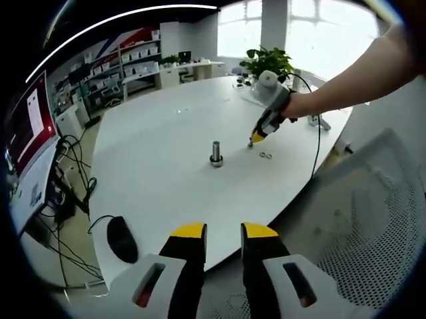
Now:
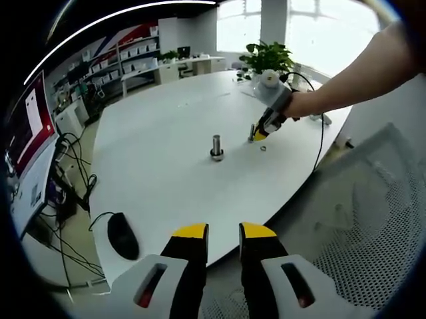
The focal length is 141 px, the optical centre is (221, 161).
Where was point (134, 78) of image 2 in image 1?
[135, 81]
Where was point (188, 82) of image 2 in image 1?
[189, 87]
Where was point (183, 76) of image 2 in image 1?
[184, 80]
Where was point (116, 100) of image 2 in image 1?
[116, 103]
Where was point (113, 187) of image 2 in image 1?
[113, 190]
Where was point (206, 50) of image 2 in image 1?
[207, 55]
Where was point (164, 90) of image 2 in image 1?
[165, 95]
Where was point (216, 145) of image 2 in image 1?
[216, 152]
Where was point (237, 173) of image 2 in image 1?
[236, 179]
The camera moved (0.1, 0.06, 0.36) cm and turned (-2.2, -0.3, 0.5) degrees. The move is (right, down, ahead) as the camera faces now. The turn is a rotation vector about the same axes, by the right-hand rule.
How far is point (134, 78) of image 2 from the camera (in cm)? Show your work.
Match in image 1: (135, 81)
Lens distortion: too large to triangulate
Depth by eye ≈ 365.8 cm
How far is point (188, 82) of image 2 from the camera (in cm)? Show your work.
Match in image 1: (189, 87)
Lens distortion: too large to triangulate
Depth by eye ≈ 93.8 cm
